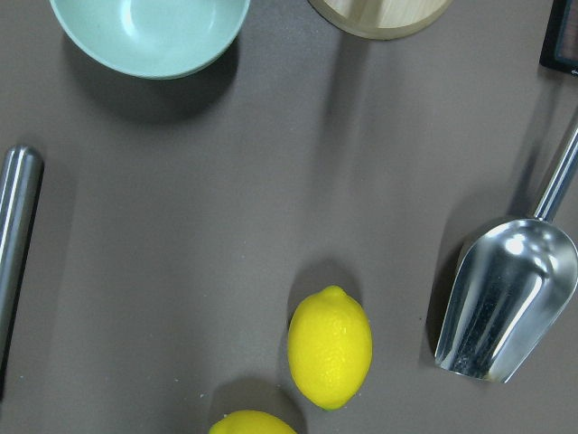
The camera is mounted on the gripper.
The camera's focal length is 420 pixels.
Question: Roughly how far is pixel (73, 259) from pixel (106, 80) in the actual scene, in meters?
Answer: Just about 0.145m.

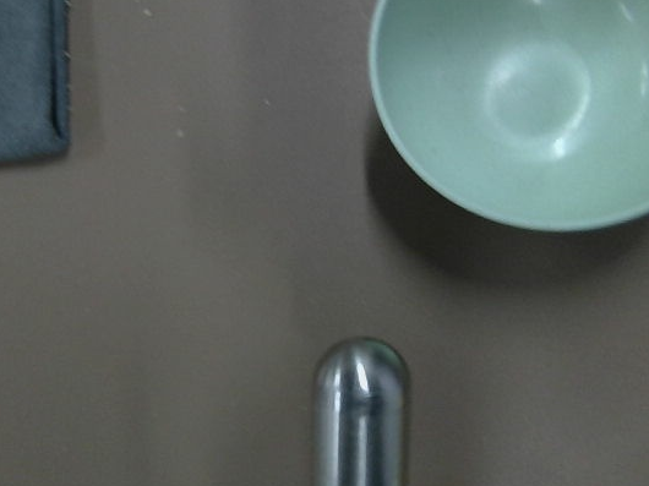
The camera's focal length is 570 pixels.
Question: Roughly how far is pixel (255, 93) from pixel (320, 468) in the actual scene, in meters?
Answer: Just about 0.192m.

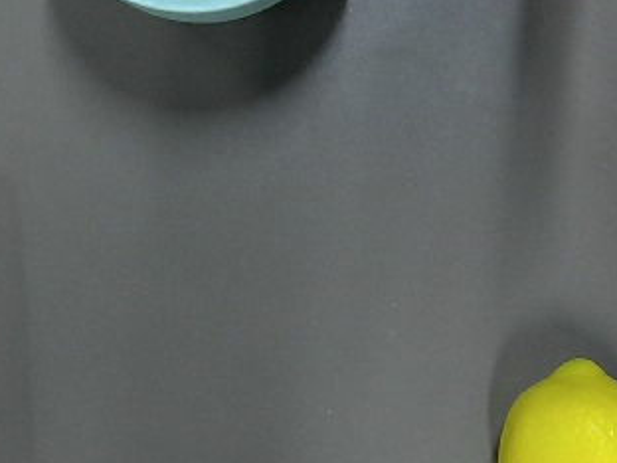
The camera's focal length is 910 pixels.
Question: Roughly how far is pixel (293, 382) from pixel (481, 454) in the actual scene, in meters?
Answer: Just about 0.087m.

